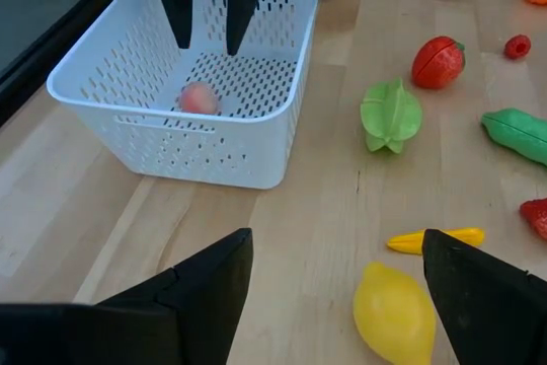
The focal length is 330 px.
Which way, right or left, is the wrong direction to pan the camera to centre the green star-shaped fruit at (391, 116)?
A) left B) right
A

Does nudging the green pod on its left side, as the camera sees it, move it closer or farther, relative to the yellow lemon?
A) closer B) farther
B

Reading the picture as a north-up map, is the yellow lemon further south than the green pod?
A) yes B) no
A

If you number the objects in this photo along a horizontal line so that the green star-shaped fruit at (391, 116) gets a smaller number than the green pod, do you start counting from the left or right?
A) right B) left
B

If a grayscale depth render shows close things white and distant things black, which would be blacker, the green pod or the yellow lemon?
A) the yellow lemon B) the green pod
B

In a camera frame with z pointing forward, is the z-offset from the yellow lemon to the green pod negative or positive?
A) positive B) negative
A

